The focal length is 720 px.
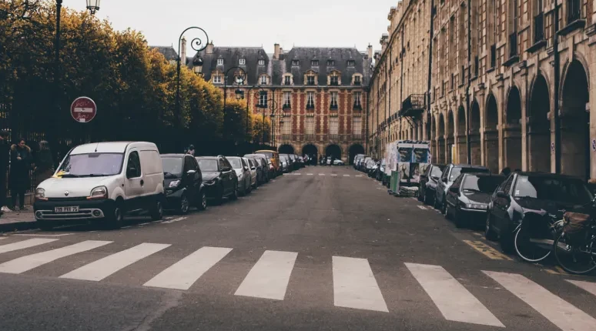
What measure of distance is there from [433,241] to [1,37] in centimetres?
1675

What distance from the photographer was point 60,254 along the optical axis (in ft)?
33.6

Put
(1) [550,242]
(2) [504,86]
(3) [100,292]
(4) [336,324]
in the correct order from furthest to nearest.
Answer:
1. (2) [504,86]
2. (1) [550,242]
3. (3) [100,292]
4. (4) [336,324]

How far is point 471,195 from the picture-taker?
16679mm

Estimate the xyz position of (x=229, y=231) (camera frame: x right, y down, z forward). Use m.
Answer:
(-1.36, 1.32, 14.33)

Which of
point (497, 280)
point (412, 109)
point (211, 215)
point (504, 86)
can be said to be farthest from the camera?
point (412, 109)

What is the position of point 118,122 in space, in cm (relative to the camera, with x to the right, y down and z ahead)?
(-1070, -259, 4243)

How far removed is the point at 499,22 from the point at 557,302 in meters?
23.3

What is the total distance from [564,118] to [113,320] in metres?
18.3

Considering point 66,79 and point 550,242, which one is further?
point 66,79

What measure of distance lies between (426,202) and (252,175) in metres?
9.47

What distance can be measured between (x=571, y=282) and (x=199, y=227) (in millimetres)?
8018

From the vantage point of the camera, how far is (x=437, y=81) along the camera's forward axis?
4407 cm

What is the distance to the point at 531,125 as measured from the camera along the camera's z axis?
2500cm

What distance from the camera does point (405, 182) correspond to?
29.6m

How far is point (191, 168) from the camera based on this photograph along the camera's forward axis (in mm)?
19997

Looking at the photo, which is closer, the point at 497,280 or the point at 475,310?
the point at 475,310

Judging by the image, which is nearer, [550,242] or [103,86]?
[550,242]

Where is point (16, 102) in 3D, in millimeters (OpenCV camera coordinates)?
(-9361, -2088, 23661)

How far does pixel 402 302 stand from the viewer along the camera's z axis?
731cm

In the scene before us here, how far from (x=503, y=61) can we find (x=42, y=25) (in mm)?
17803

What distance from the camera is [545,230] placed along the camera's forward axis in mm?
11191

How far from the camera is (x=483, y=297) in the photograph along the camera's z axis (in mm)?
7828
